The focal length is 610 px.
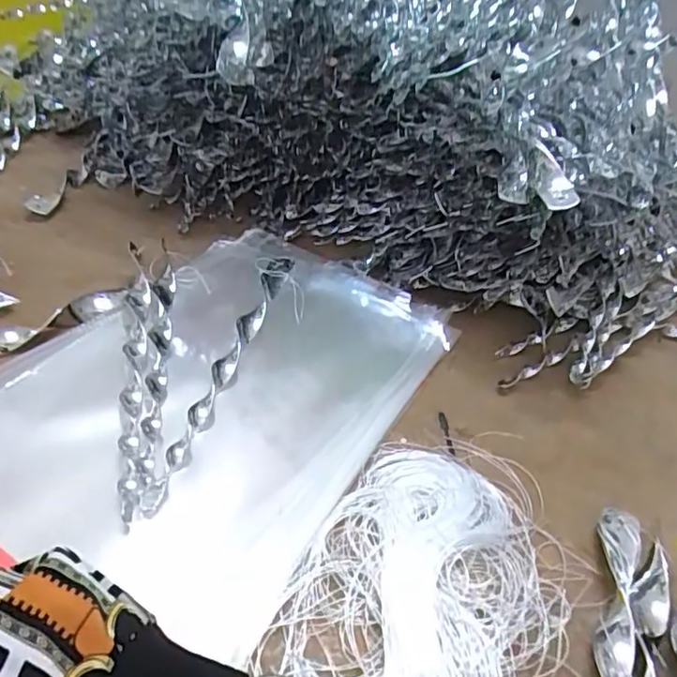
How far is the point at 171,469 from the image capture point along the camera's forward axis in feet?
1.25

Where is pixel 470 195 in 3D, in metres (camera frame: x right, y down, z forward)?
(0.123, -0.133, 0.569)

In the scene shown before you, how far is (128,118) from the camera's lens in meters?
0.66

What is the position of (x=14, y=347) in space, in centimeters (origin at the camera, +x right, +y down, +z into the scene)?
(-24.9, 0.7, 46.8)

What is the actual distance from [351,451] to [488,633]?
14.4 cm

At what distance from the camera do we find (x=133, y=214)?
67.0cm

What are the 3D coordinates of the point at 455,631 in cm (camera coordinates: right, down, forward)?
(6.2, 15.6, 32.5)

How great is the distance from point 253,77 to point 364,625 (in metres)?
0.50

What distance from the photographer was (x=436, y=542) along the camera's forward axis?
1.186ft

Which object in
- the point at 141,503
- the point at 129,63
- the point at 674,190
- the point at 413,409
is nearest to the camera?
the point at 141,503

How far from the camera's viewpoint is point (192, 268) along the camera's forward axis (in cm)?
54.8

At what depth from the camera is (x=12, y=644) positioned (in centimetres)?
22.4

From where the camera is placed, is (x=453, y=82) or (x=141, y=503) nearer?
(x=141, y=503)

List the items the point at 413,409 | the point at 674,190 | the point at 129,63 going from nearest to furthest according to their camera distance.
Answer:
1. the point at 413,409
2. the point at 674,190
3. the point at 129,63

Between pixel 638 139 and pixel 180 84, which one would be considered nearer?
pixel 638 139

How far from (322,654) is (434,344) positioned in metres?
0.27

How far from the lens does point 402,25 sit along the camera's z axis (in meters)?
0.56

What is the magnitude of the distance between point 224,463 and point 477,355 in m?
0.25

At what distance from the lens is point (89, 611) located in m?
0.24

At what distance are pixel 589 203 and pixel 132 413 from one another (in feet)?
1.38

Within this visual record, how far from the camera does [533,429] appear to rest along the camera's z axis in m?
0.48

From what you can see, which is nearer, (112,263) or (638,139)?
(638,139)

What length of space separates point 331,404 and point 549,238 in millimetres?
291
